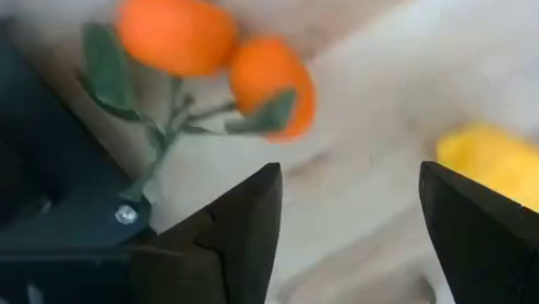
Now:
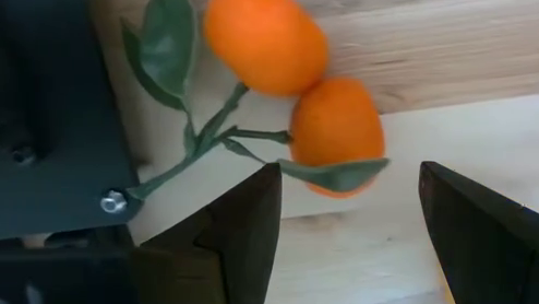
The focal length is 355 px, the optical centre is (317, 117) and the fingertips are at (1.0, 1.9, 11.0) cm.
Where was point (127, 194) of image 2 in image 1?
[133, 203]
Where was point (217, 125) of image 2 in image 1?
[172, 119]
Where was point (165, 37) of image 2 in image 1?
[104, 68]
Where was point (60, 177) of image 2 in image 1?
[78, 210]
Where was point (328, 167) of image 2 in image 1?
[262, 110]
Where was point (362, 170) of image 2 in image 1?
[286, 97]
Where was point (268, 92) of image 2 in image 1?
[199, 75]
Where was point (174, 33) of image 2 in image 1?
[109, 63]
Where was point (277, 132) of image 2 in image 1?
[225, 107]
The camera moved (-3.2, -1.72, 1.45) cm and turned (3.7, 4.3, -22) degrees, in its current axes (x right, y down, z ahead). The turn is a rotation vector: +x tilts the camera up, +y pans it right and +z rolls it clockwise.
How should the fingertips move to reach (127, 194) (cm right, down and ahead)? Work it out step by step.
In image 1: (133, 203)
Lens distortion: small
With the camera's turn undone = (133, 203) rotated by (-3.7, -4.3, 22) degrees = (71, 146)
Parallax in x = 71 − 127 = -56 px
Pixels from centre = 71 − 317 = -246 px
Depth = (focal length × move right − pixels from centre × move ahead) / parallax = (355 × (-3.2) − (-246) × 1.45) / (-56) = (-1136 − (-356.7)) / (-56) = -779.3 / (-56) = 13.9 cm
Right of the camera = (x − centre x) × depth / focal length = (127 − 317) × 13.9 / 355 = -7.4 cm
Down from the camera = (y − centre y) × depth / focal length = (194 − 117) × 13.9 / 355 = 3.0 cm
From the fingertips = (right, down, depth) − fingertips = (-7.4, 3.0, 13.9) − (1.0, 1.9, 11.0) = (-8.4, 1.1, 2.9) cm
Between the fingers? no
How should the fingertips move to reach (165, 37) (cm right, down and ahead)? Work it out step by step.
In image 1: (104, 68)
Lens distortion: small
With the camera's turn undone = (104, 68) rotated by (-3.7, -4.3, 22) degrees = (101, 5)
Parallax in x = 101 − 165 = -64 px
Pixels from centre = 101 − 317 = -216 px
Depth = (focal length × move right − pixels from centre × move ahead) / parallax = (355 × (-3.2) − (-216) × 1.45) / (-64) = (-1136 − (-313.2)) / (-64) = -822.8 / (-64) = 12.9 cm
Right of the camera = (x − centre x) × depth / focal length = (165 − 317) × 12.9 / 355 = -5.5 cm
Down from the camera = (y − centre y) × depth / focal length = (37 − 117) × 12.9 / 355 = -2.9 cm
From the fingertips = (right, down, depth) − fingertips = (-5.5, -2.9, 12.9) − (1.0, 1.9, 11.0) = (-6.5, -4.8, 1.9) cm
Between the fingers? no
